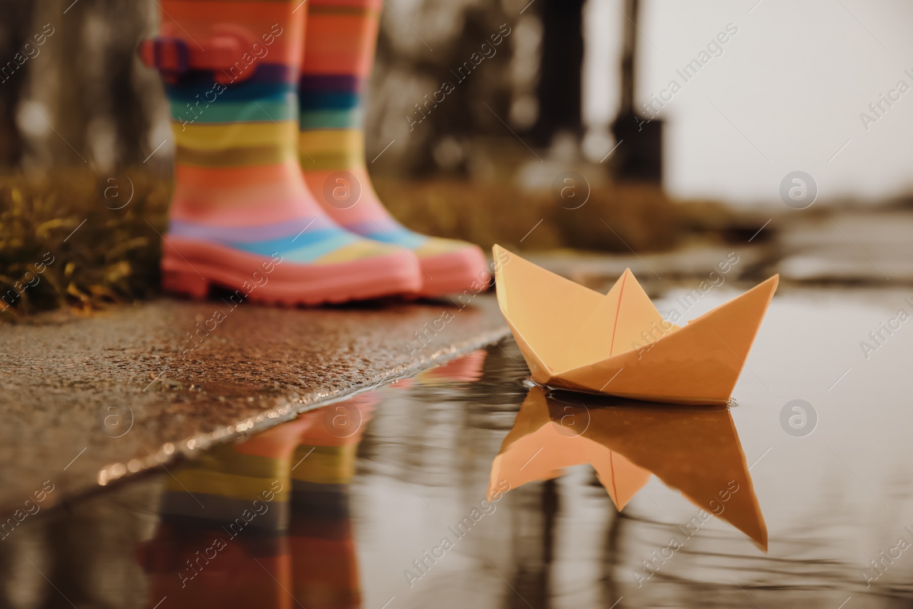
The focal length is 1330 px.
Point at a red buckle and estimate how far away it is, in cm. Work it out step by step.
Position in the image: (199, 52)
Endpoints: (141, 57), (252, 47)
Size in the image = √((252 − 141)² + (57 − 47)²) = 111 px
Actual size ≈ 9.4 cm
Depth = focal length × actual size ÷ size in the image = 1330 × 9.4 ÷ 111 = 112.6 cm
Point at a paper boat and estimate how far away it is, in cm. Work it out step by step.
Position in the image: (625, 336)
Endpoints: (502, 311), (743, 358)
Size in the image = √((743 − 502)² + (358 − 311)²) = 246 px
Actual size ≈ 14.1 cm
Depth = focal length × actual size ÷ size in the image = 1330 × 14.1 ÷ 246 = 76.2 cm
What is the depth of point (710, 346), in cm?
71.9
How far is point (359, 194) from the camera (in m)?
1.278
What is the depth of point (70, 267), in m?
1.057
